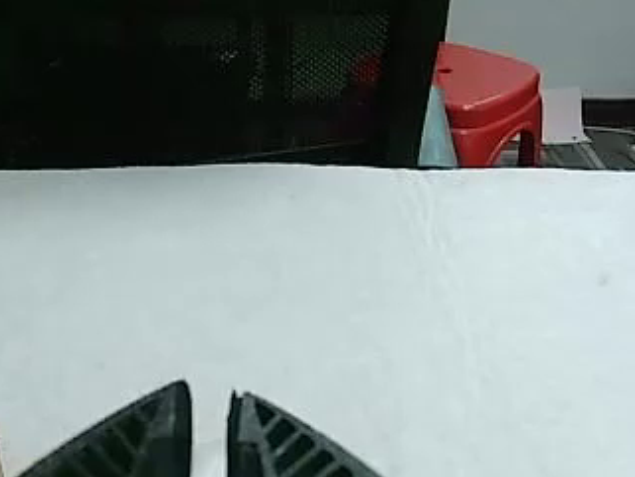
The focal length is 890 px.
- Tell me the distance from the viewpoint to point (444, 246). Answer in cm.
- 42.7 centimetres.
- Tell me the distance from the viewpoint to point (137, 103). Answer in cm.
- 63.9 centimetres.
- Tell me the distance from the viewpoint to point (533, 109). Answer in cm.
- 157.7 centimetres.
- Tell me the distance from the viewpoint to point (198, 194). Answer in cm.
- 46.0 centimetres.
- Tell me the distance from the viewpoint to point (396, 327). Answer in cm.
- 37.1 centimetres.
